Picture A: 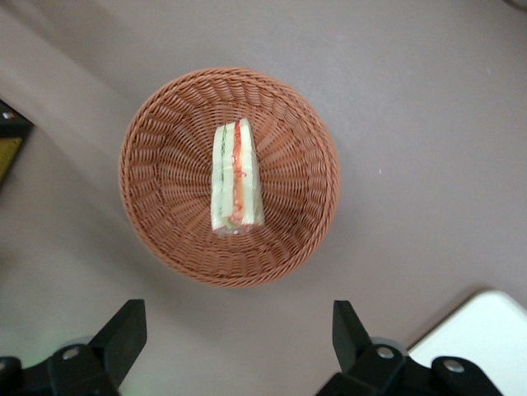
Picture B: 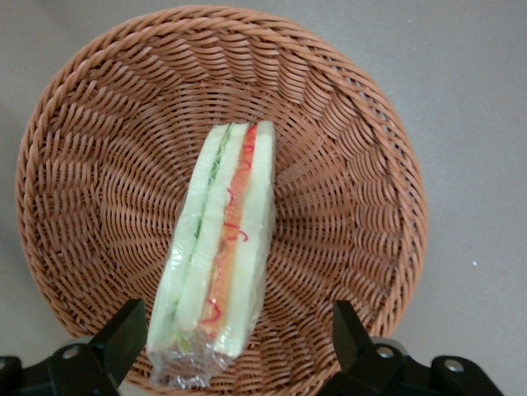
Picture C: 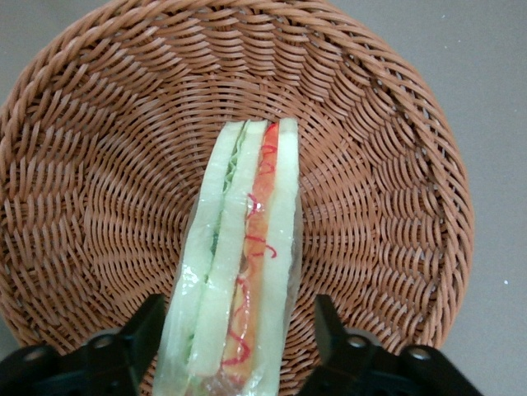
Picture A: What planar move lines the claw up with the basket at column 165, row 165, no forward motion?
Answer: 13.2 centimeters left, 5.5 centimeters up
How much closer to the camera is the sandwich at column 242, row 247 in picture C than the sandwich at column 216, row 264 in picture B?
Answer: 2.4 centimeters
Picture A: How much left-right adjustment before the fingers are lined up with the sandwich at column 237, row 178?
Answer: 1.9 centimeters left
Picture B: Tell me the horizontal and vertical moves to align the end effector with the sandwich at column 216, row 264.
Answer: 1.4 centimeters left, 1.9 centimeters up
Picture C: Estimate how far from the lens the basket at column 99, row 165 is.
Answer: About 23.0 centimeters
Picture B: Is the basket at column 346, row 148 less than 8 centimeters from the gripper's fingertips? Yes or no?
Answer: No
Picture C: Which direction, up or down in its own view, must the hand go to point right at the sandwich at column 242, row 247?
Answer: Up
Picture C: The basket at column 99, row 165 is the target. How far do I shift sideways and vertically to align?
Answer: 10.8 centimeters left, 6.7 centimeters up
